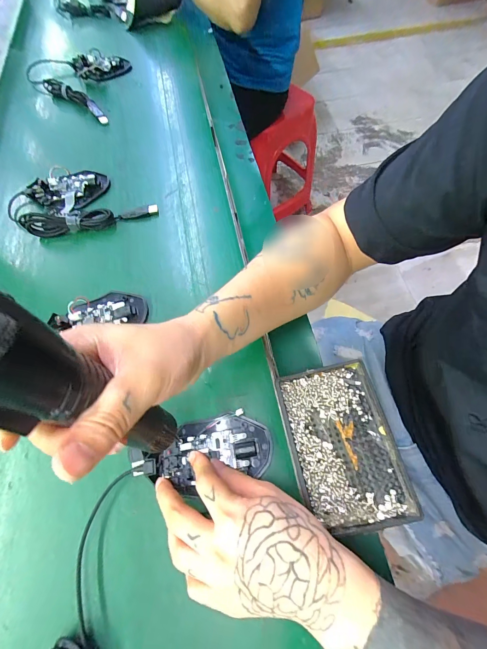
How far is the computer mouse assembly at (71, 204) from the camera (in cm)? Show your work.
Opposite edges: (20, 228), (154, 205)
Actual span ≈ 20.3 cm
Span in the image = √((154 - 20)² + (228 - 205)²) = 136 px
Focal length ≈ 280 px
Distance from the camera = focal length · actual span / span in the image = 280 · 20.3 / 136 = 41.8 cm
